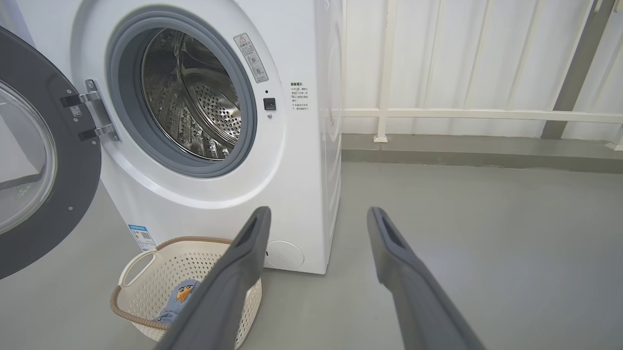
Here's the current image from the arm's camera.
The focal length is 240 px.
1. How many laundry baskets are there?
There is one laundry basket.
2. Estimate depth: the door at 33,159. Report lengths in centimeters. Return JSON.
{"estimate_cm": 41.8}
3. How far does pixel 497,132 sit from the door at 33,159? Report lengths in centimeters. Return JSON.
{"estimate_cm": 167.8}
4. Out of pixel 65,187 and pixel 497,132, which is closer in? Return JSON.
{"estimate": "pixel 65,187"}
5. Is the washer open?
Yes, the washer is open.
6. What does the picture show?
A white front-loading washing machine stands open on a grey floor beside a white railing, with a cream basket holding a blue item in front of it and two dark gripper fingers in the foreground.
